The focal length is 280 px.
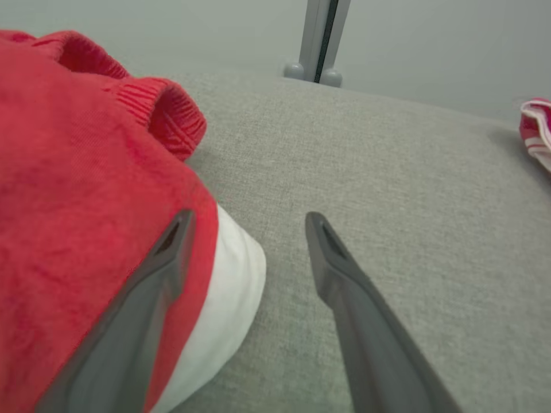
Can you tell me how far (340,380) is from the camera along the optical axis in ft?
0.355

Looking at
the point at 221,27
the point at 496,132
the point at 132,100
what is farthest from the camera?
the point at 221,27

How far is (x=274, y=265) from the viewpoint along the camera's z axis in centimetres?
13.2

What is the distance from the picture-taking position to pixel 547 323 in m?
0.132

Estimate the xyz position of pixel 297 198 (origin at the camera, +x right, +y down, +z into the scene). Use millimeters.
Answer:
(12, -5, 161)

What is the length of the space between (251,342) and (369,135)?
0.165 meters

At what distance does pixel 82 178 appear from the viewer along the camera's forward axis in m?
0.075

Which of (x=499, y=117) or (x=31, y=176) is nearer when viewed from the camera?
(x=31, y=176)

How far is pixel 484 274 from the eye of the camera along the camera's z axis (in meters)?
0.144

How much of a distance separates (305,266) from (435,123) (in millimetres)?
187

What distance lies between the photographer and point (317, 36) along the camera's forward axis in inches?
19.04

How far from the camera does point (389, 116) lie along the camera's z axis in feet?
0.780

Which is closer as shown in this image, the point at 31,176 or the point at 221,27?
the point at 31,176

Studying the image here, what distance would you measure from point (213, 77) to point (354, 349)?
0.253 metres

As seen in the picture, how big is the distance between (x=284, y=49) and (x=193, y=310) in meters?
0.527

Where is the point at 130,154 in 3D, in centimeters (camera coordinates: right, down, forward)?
(-4.7, -1.7, 8.7)

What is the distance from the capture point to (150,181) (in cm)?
9.2

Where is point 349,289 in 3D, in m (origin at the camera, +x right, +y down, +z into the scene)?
(0.020, 0.022, 0.076)

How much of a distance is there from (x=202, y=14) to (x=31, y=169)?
54.8cm

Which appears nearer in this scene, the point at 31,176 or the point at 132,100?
the point at 31,176

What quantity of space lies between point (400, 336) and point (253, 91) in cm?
22.3

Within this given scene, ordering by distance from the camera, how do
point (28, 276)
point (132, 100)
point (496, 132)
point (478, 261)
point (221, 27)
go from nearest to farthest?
point (28, 276) → point (132, 100) → point (478, 261) → point (496, 132) → point (221, 27)

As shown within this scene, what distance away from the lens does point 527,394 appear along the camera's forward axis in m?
0.113
